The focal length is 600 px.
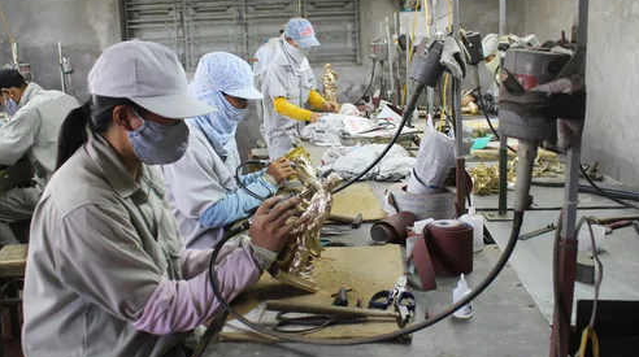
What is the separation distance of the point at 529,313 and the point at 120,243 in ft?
3.62

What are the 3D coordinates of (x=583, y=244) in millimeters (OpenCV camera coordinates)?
(1025, 257, 2353)

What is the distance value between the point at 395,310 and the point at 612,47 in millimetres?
4661

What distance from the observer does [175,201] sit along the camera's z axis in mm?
2479

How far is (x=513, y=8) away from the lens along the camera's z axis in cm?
823

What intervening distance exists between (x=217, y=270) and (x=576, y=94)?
99cm

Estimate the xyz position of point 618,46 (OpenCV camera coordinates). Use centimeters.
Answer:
(259, -115, 521)

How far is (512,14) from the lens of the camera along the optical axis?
27.0ft

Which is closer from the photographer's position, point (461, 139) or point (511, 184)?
point (461, 139)

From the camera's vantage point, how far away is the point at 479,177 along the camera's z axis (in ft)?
10.6

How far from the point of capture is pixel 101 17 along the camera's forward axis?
8.60 m

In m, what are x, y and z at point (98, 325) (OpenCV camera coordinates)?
(-0.55, 0.36, 1.47)

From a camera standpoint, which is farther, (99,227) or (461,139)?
(461,139)

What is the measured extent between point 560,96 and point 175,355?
117 centimetres

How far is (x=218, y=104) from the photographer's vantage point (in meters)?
2.64

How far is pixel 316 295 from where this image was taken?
176 cm

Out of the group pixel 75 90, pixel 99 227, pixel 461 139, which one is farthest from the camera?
pixel 75 90

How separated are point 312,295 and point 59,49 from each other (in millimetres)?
7797

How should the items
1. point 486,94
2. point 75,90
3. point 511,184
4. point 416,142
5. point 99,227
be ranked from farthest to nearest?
point 75,90
point 486,94
point 416,142
point 511,184
point 99,227

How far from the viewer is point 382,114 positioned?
503cm

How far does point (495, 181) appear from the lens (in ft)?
10.7

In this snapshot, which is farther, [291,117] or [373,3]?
[373,3]

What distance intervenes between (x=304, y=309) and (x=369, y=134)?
9.81 ft
